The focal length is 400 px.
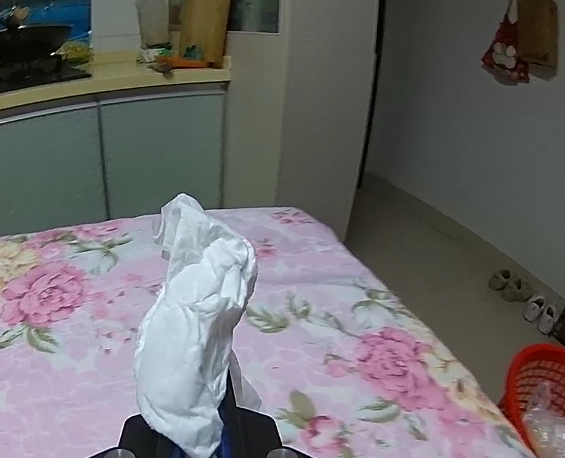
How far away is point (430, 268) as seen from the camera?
180.2 centimetres

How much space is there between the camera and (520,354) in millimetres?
338

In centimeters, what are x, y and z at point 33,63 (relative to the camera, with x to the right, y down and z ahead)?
(-72.6, -55.1, 97.9)

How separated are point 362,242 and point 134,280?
1666 mm

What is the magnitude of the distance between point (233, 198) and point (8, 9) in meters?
1.095

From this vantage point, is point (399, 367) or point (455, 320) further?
point (455, 320)

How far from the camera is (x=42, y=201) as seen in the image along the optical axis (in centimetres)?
92.9

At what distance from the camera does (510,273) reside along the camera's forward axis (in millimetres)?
1726

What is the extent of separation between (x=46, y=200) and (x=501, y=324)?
1.749m

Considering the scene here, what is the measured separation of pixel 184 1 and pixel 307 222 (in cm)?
111.2

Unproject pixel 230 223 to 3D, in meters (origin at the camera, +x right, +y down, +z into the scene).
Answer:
(-0.059, -0.007, 0.445)

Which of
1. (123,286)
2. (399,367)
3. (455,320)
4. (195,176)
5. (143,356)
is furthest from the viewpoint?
(455,320)

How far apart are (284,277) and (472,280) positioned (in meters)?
1.696

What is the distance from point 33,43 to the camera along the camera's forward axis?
2.917 ft

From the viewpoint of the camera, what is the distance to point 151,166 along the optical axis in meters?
1.095

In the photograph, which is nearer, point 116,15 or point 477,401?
point 477,401

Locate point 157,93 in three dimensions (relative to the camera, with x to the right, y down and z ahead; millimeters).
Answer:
(-323, -381, 1008)

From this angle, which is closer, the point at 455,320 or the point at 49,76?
the point at 49,76

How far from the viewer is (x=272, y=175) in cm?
105.9

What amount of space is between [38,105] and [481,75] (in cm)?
196.6

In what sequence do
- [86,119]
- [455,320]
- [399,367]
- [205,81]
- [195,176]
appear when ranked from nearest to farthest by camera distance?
1. [399,367]
2. [86,119]
3. [205,81]
4. [195,176]
5. [455,320]

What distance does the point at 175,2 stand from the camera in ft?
4.337

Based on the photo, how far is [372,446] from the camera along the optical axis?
22.0 cm
